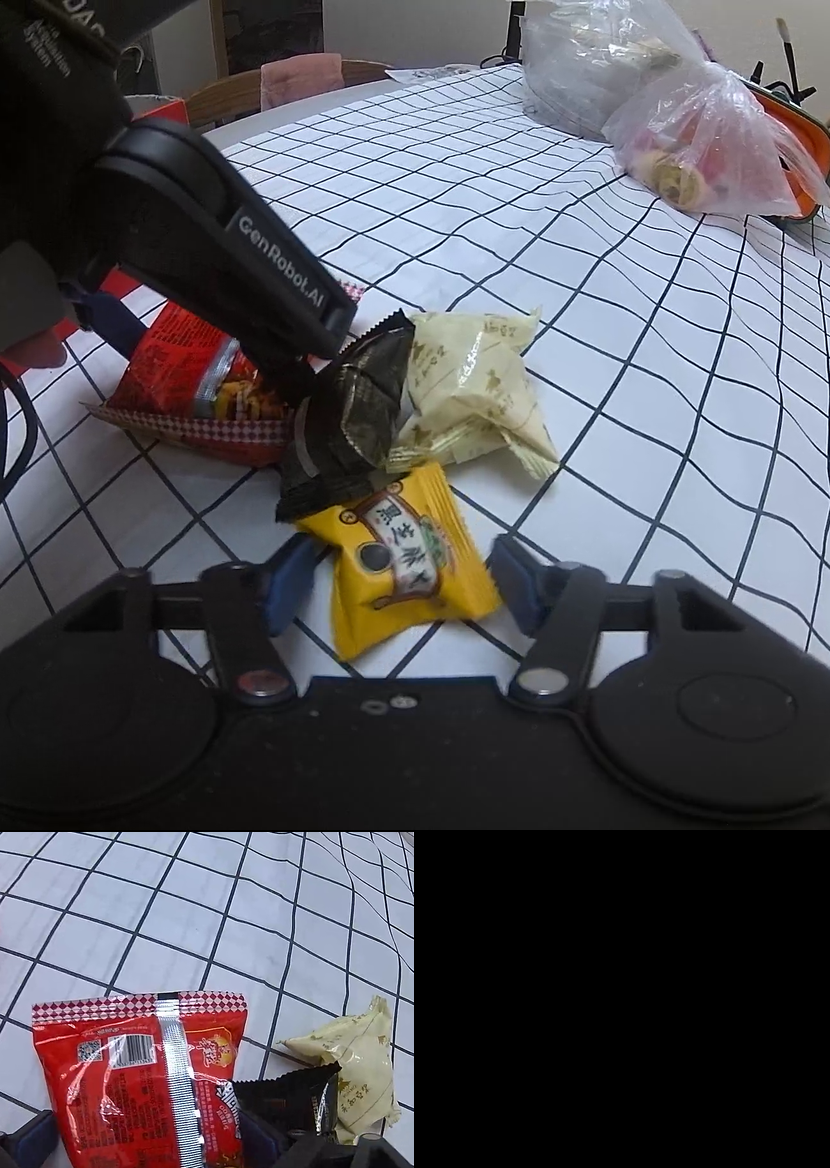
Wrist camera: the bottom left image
Can you tell if the red snack bag @ (146, 1095) is more than 0.08 m away from the camera? Reply YES or NO. YES
The black packet @ (290, 1100) to the point at (91, 1148), how far? Round it. 0.08 m
What's the depth of the point at (375, 959) in this frame? Round it. 0.23 m
